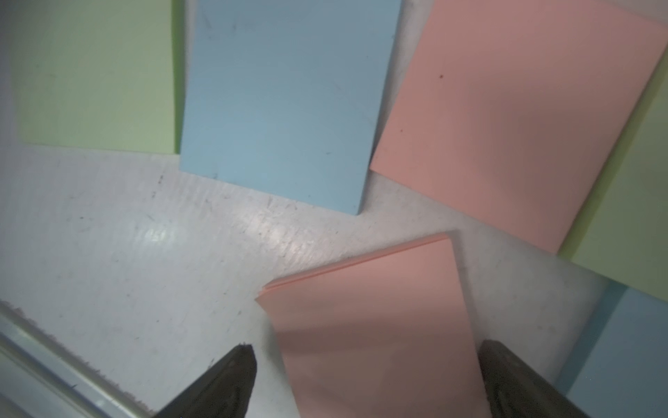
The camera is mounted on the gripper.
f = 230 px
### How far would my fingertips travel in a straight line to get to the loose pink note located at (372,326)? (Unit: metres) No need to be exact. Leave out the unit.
0.01

